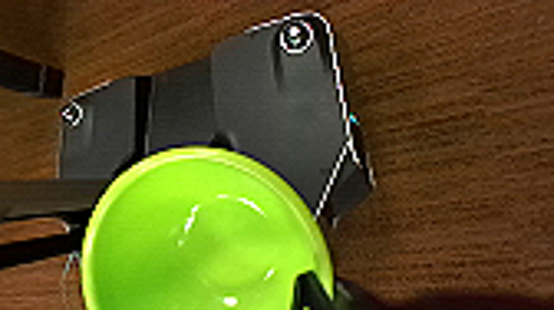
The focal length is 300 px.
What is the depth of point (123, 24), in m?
0.95
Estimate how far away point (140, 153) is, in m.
0.61
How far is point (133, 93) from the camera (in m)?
0.63
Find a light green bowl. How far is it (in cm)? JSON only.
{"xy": [202, 242], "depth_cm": 16.9}
